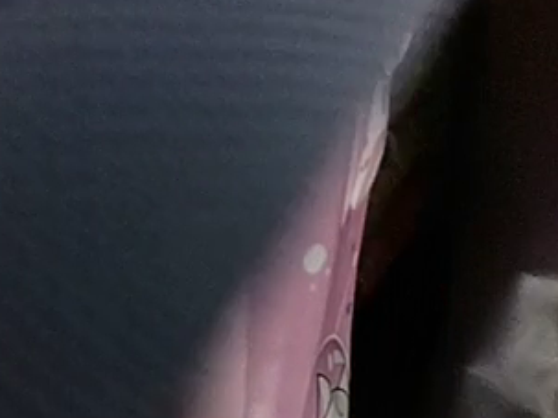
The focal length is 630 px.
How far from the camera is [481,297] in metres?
0.175

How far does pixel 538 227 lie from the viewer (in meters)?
0.160

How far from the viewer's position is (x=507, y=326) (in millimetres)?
169

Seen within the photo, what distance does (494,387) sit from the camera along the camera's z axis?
179 millimetres
